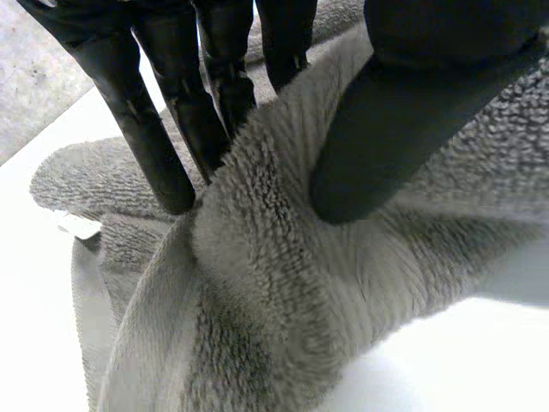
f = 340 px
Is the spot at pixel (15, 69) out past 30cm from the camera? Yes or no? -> Yes
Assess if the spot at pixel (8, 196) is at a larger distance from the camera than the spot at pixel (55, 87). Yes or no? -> No
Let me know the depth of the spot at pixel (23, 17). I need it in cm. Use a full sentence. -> By my estimate, the spot at pixel (23, 17) is 58.0cm from the camera.
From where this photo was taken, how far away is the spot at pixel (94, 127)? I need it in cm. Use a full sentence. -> The camera sees the spot at pixel (94, 127) at a depth of 51.5cm.
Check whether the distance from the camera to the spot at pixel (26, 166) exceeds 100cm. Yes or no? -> No
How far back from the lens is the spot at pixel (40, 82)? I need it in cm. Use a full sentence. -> The camera depth at the spot at pixel (40, 82) is 60.4cm.
